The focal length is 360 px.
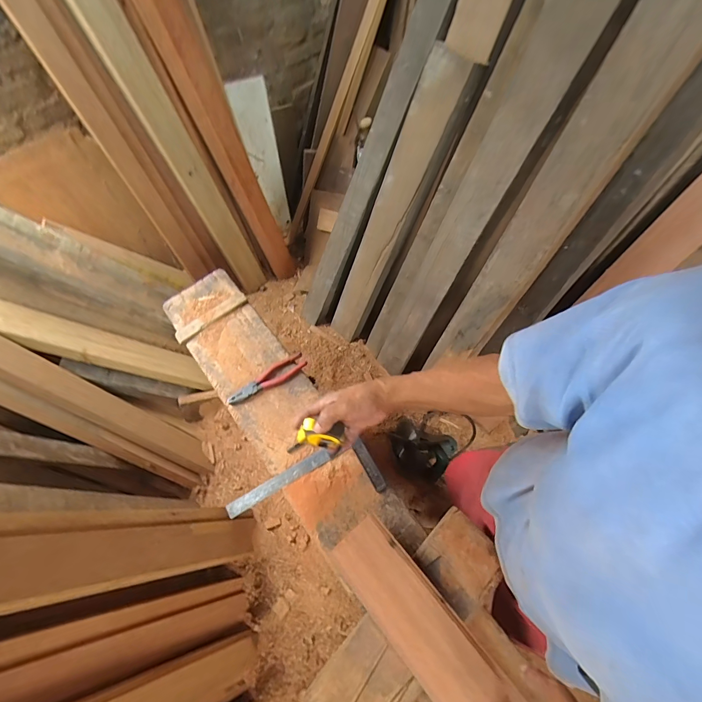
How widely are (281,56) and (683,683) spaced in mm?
1742

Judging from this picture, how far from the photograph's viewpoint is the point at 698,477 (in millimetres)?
198

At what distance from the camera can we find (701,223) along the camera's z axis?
810 millimetres

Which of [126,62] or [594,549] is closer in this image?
[594,549]

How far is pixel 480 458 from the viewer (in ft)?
2.469

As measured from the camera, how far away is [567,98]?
72.1 centimetres

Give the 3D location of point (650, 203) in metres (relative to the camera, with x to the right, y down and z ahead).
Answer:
(0.706, -0.349, 0.847)

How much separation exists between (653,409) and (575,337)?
0.105 metres

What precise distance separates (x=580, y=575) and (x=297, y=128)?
1.777 m

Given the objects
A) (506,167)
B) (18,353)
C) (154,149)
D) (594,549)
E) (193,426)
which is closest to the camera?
(594,549)

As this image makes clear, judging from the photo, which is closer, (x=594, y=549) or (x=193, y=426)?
(x=594, y=549)

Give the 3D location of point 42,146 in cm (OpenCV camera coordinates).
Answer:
(-92.9, -61.6, 108.2)

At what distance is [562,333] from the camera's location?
0.345 m

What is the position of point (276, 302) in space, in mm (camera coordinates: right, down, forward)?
(-317, -207, 1534)

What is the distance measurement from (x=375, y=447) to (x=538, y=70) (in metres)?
1.093

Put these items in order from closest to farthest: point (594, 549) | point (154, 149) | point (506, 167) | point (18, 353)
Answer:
point (594, 549) → point (506, 167) → point (18, 353) → point (154, 149)

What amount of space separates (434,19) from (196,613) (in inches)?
53.30

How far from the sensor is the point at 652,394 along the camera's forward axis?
0.219 metres

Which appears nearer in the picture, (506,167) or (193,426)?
(506,167)

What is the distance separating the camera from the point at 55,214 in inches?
47.67

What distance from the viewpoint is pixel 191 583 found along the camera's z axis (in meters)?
0.834

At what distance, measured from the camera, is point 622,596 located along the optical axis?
0.841 ft

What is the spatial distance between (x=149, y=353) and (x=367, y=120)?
1095 millimetres
